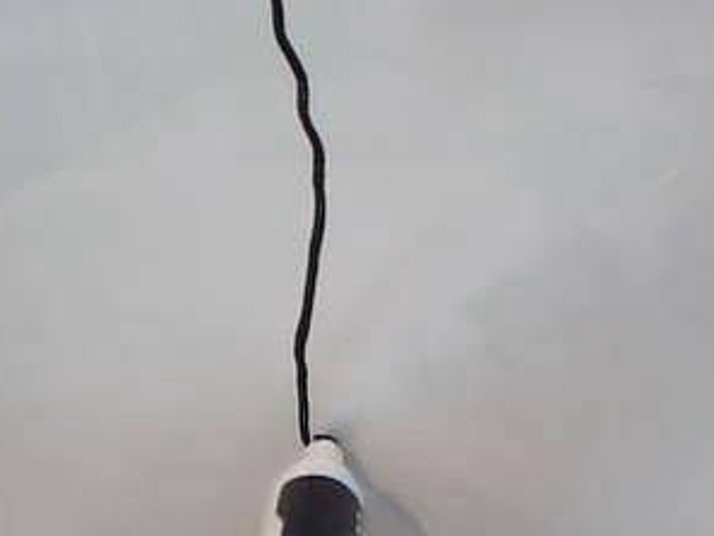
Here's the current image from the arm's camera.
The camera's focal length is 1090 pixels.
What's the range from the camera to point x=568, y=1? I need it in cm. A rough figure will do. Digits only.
13
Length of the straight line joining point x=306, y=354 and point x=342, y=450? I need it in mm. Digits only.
20
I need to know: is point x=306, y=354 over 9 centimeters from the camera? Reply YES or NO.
YES.
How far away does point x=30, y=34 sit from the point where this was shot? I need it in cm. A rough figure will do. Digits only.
19
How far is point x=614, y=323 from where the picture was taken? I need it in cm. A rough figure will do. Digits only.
15
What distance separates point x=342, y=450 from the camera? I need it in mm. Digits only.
194
